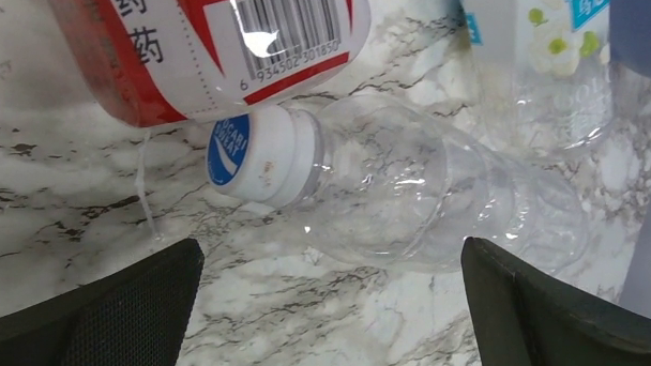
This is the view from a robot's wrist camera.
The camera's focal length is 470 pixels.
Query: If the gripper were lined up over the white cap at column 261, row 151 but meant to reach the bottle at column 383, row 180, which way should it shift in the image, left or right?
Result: right
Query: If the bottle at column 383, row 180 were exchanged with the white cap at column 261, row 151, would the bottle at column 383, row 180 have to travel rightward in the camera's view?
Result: no
